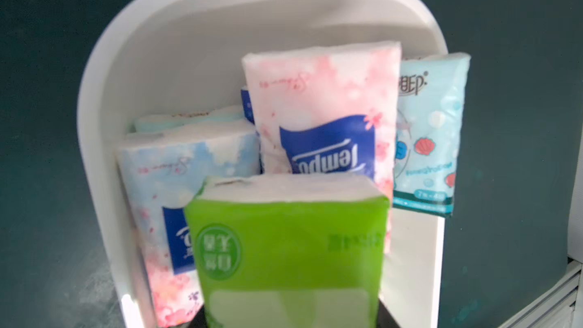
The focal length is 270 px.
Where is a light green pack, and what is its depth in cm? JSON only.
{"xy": [289, 273], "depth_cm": 6.3}
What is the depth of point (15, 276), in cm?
13.4
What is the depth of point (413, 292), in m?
0.188
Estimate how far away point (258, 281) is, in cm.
6.3
